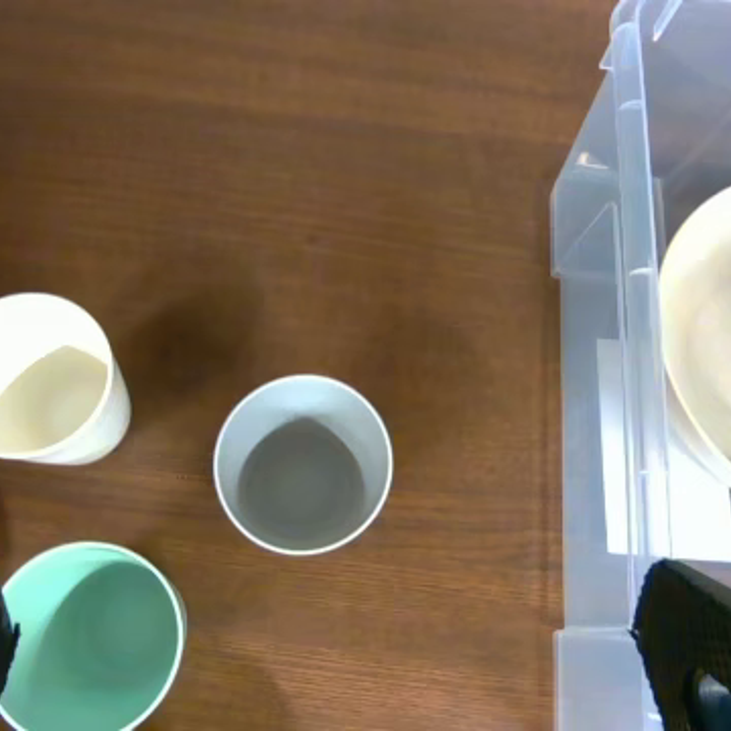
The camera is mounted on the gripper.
left or right for the green cup Left
The green cup — how far ahead of the fingertips along the approach axis? 6.9 inches
What is the vertical displacement of the green cup from the gripper axis in the gripper frame? 7.3 inches down
